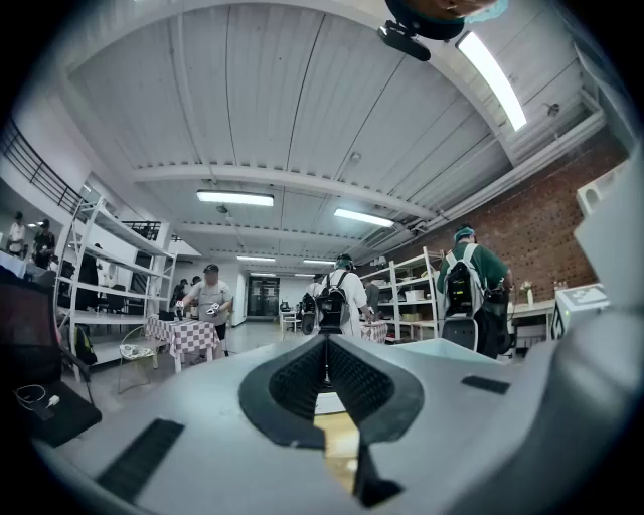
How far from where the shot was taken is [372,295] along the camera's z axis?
11.488 ft

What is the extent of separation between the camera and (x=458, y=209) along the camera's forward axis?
7.195 feet

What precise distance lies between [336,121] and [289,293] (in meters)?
5.454

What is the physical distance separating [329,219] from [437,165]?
92.14 inches

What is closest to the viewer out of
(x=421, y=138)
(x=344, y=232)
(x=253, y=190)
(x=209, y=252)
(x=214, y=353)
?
(x=421, y=138)

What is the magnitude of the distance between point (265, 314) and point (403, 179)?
20.371 ft

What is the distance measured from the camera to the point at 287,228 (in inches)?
147.68

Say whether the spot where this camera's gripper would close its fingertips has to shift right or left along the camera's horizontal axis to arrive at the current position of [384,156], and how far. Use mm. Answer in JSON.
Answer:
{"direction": "right", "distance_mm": 835}

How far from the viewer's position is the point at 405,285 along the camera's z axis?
336.8 cm

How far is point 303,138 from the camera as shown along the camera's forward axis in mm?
1544

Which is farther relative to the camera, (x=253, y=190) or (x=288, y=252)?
(x=288, y=252)

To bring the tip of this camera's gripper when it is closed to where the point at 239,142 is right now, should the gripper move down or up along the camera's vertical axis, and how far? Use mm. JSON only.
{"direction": "up", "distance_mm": 1495}

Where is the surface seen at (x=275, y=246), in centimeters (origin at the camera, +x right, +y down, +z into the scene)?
(-157.1, -35.3, 479.6)

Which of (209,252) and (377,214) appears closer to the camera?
(377,214)

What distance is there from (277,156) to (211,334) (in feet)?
8.432

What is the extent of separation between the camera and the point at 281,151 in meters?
1.701

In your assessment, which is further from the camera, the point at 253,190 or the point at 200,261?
the point at 200,261

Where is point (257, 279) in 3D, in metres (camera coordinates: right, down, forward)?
(-2.713, 0.875, 5.874)

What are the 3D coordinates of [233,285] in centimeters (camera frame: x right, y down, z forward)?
(-353.4, 108.5, 543.8)

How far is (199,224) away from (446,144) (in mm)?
5230

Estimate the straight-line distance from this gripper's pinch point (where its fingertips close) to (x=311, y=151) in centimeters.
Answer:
217.0

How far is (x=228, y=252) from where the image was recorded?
5070 mm

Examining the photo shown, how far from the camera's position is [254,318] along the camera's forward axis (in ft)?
18.848

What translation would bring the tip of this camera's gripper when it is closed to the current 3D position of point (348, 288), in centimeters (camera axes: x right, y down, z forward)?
(27.1, 28.5, 153.9)

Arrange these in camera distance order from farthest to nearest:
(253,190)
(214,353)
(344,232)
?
(344,232) > (253,190) > (214,353)

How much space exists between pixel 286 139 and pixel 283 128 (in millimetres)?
151

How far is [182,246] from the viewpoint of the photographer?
4623 mm
